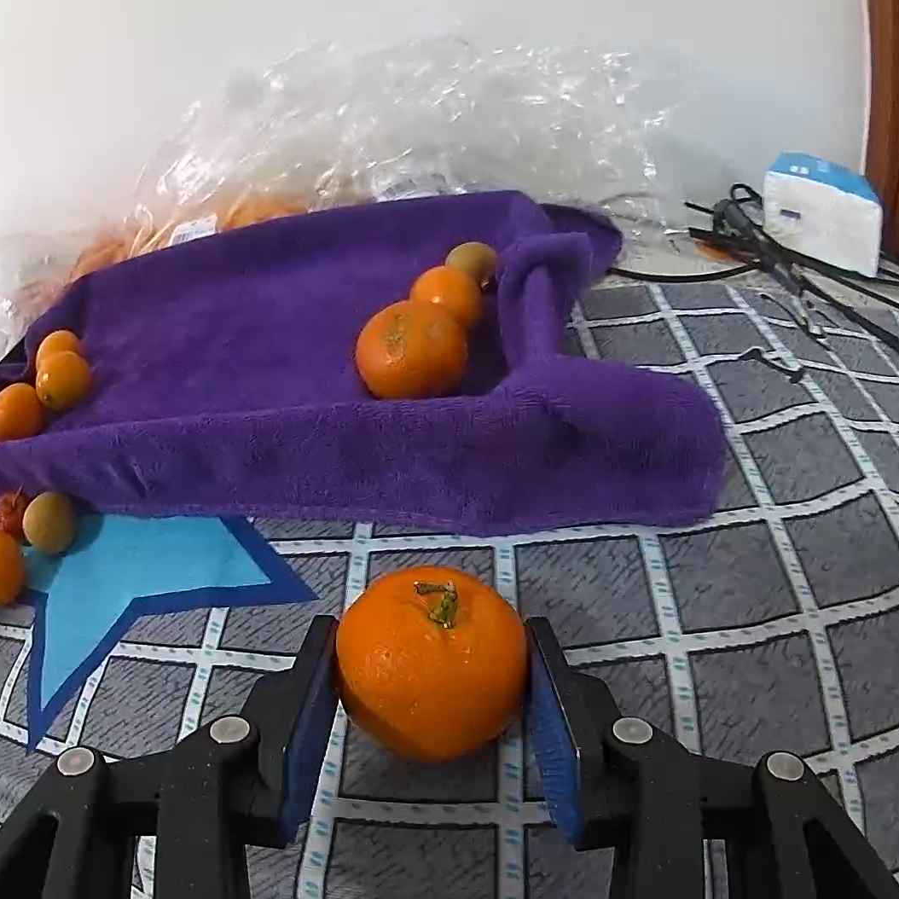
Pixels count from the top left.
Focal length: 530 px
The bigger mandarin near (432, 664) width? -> 37mm
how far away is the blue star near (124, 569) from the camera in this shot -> 165mm
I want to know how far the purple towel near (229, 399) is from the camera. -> 215mm
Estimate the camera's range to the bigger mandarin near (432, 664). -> 91mm
